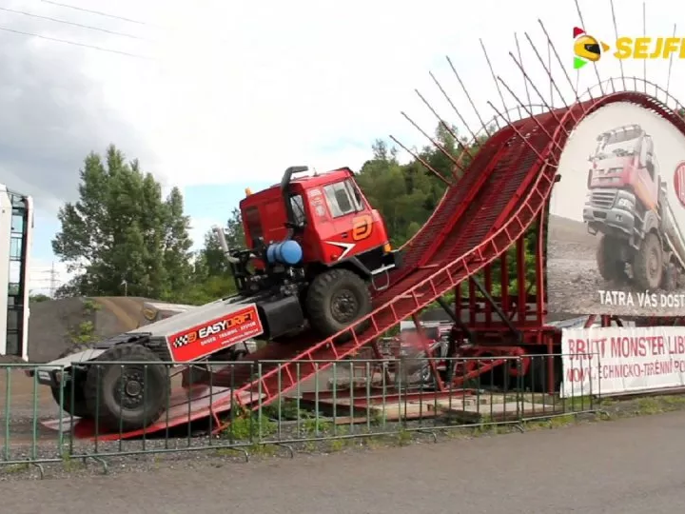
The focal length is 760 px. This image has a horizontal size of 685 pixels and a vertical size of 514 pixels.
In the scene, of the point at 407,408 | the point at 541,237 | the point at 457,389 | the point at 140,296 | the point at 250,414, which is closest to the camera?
the point at 250,414

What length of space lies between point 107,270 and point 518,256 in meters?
37.0

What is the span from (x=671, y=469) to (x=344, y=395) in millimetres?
5579

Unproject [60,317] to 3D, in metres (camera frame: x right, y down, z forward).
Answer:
(-12.96, 2.78, 34.44)

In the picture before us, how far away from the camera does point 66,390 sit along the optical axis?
1069 cm

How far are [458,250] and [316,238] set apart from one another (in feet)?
14.4

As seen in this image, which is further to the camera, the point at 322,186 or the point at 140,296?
the point at 140,296

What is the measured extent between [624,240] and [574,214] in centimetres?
196

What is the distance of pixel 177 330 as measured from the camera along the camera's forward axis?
37.2 feet

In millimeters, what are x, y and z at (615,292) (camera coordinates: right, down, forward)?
(6685, 877, 19103)

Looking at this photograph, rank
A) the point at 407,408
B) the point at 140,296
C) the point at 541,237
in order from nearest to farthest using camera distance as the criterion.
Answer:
the point at 407,408
the point at 541,237
the point at 140,296

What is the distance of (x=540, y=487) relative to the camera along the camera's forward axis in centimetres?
824

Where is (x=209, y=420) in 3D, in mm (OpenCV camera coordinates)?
(-1792, 2204, 10218)

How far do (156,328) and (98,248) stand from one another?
4201 cm

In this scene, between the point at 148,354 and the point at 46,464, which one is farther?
the point at 148,354

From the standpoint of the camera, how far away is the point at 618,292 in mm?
19203

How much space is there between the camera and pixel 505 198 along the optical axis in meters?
17.7

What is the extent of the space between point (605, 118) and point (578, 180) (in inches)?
81.5

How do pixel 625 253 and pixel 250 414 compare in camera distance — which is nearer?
pixel 250 414

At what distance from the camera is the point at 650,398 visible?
17.2m

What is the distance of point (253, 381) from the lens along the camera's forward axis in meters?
11.2

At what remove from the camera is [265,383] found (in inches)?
465

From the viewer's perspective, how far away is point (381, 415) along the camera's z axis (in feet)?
38.4
